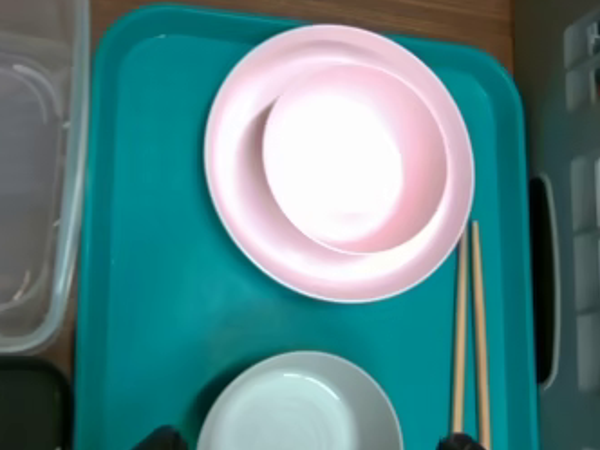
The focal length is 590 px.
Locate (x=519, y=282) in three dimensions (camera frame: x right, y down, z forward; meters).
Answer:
(0.158, 0.042, 0.416)

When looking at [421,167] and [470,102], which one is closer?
[421,167]

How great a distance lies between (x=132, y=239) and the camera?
36.3 cm

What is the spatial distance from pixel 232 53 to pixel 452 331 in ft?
0.799

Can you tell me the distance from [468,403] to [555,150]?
18.8 centimetres

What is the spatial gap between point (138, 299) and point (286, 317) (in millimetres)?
93

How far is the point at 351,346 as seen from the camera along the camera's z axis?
38.8 centimetres

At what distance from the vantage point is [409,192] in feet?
1.305

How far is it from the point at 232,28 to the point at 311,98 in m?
0.073

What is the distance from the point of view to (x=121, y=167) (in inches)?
14.50

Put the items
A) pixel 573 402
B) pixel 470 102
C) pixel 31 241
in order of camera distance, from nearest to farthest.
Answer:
pixel 31 241
pixel 573 402
pixel 470 102

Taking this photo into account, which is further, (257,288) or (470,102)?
(470,102)

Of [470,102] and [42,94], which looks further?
[470,102]

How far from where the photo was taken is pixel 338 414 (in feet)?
1.213

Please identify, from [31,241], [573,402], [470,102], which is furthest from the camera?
[470,102]

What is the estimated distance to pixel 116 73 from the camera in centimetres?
37.5

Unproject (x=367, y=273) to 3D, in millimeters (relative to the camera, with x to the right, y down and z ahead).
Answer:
(44, 32, 384)

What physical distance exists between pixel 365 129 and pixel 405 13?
107 millimetres

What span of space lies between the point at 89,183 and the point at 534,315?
31.1cm

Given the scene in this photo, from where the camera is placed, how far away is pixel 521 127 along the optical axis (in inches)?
17.02

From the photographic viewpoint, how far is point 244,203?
1.224 ft

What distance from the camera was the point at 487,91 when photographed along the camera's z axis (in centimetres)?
44.5

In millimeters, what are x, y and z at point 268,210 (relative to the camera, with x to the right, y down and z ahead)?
(-20, -9, 377)
